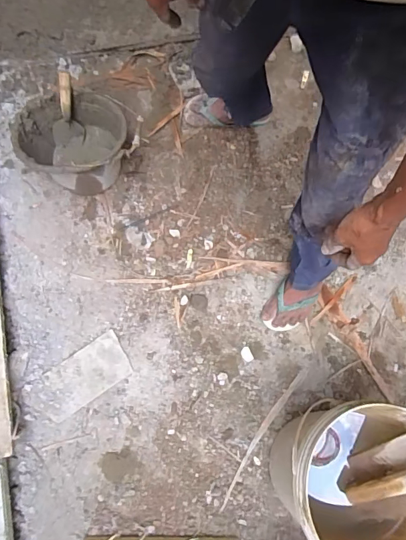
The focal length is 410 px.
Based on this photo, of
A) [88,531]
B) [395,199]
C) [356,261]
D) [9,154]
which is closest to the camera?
[395,199]

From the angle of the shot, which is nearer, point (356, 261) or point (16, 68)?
point (356, 261)

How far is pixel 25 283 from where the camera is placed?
127.2cm

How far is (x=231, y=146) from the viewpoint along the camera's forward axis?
1.325 metres

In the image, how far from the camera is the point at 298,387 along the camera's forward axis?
1.164m

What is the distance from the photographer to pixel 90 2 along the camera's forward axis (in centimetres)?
137.8

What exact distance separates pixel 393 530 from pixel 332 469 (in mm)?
169

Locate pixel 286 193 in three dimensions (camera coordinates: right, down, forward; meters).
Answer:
(0.259, -0.237, 1.280)

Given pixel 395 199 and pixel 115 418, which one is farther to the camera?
pixel 115 418

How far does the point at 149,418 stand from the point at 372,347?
669 millimetres

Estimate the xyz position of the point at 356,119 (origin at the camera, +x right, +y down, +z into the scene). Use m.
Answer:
(0.205, -0.201, 0.551)

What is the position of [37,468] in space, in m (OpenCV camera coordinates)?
(-0.476, 0.571, 1.187)

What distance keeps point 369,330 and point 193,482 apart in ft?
2.148

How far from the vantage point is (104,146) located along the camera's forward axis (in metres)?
1.301

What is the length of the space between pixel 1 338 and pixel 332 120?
1046 mm

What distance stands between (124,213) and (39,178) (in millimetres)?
307

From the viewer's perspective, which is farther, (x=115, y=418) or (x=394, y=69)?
(x=115, y=418)

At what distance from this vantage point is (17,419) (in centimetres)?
115.5

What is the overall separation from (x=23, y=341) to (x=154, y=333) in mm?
395

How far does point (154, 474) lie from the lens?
1180mm

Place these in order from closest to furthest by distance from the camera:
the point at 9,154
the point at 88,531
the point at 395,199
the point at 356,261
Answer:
the point at 395,199 → the point at 356,261 → the point at 88,531 → the point at 9,154

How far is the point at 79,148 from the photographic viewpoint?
4.264 feet

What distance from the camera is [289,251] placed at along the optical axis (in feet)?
4.090
